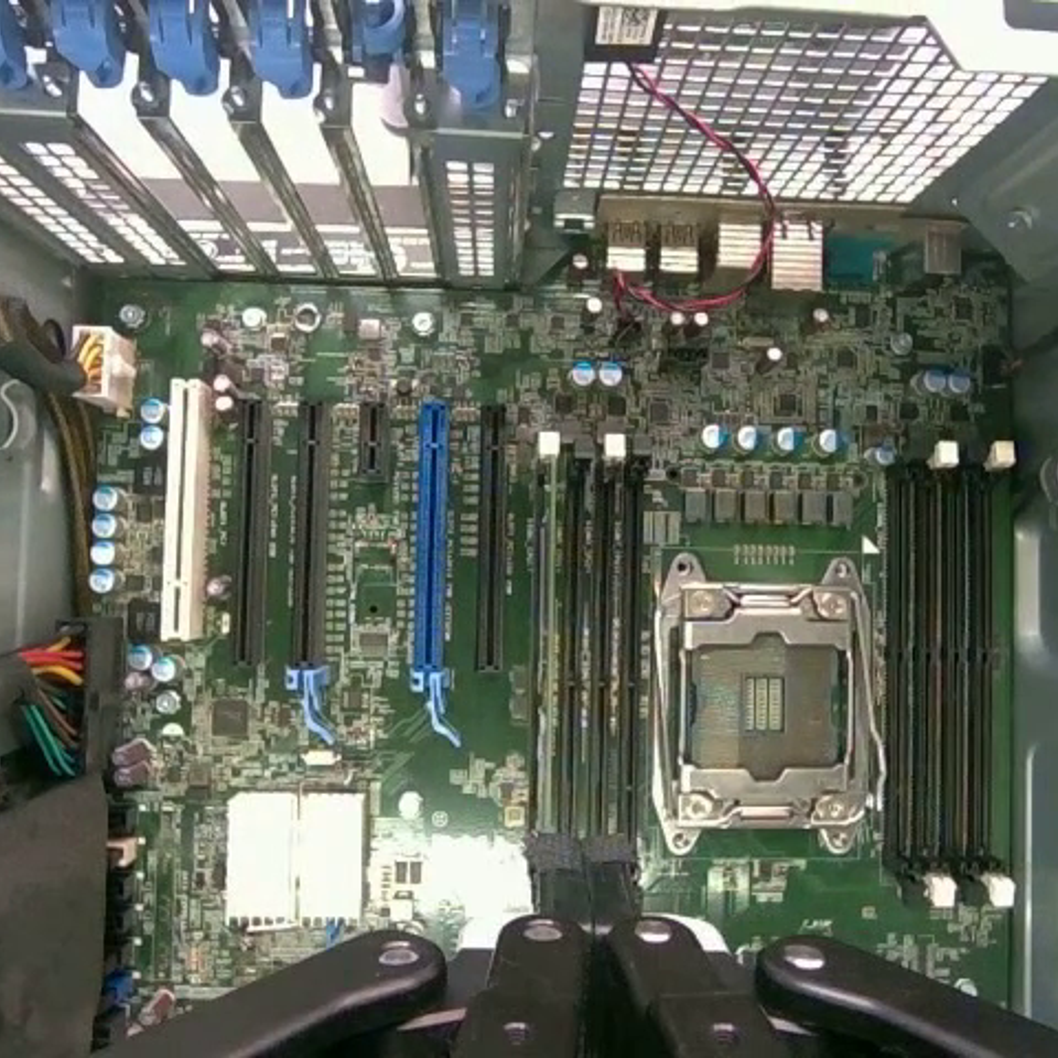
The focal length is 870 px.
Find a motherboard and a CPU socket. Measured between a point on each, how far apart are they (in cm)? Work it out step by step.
Motherboard: pixel (477, 571), depth ≈ 30.0 cm
CPU socket: pixel (765, 737), depth ≈ 30.1 cm
Offset across the image ≈ 11.6 cm
Depth offset = 30.1 − 30.0 = 0.1 cm
Straight-line distance = √(offset across the image² + depth offset²) = √(11.6² + 0.1²) = 11.6 cm
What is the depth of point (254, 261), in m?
0.286
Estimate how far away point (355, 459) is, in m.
0.301
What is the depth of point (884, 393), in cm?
31.2
